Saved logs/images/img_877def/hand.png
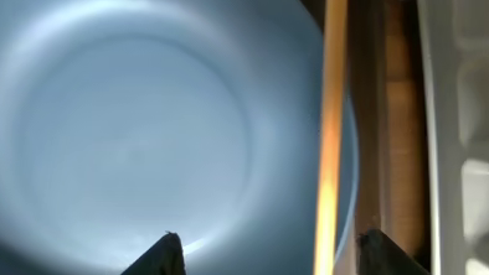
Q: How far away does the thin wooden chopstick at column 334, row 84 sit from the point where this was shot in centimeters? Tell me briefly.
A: Maybe 14.9 centimeters.
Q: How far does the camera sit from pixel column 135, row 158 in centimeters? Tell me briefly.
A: 20.4 centimeters from the camera.
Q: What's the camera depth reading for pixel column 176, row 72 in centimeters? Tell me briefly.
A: Approximately 19.7 centimeters.
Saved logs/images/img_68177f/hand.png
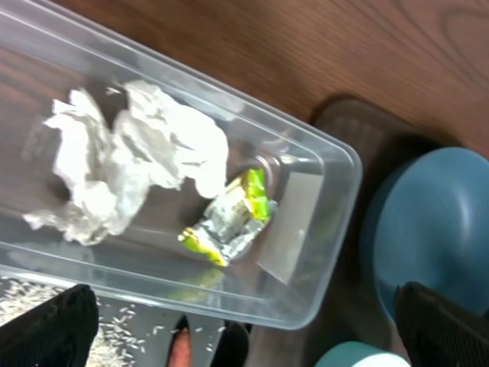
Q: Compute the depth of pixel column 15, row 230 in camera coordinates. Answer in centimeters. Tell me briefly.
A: Roughly 24.1 centimeters.
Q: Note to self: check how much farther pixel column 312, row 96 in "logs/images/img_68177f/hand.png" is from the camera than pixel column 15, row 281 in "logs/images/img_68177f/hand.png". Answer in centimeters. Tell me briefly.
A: Estimated 8.5 centimeters.
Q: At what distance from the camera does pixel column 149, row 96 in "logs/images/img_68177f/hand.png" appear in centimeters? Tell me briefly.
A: It's about 20.8 centimeters away.
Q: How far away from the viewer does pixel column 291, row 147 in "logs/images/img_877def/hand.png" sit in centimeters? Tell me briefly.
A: About 18.3 centimeters from the camera.
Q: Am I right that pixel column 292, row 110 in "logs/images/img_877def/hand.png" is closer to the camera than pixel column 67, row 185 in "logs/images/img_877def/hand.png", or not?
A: yes
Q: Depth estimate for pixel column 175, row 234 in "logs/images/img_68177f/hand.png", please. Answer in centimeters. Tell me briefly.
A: Maybe 28.3 centimeters.
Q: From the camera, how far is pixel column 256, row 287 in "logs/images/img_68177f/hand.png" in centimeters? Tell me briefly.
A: 30.6 centimeters.
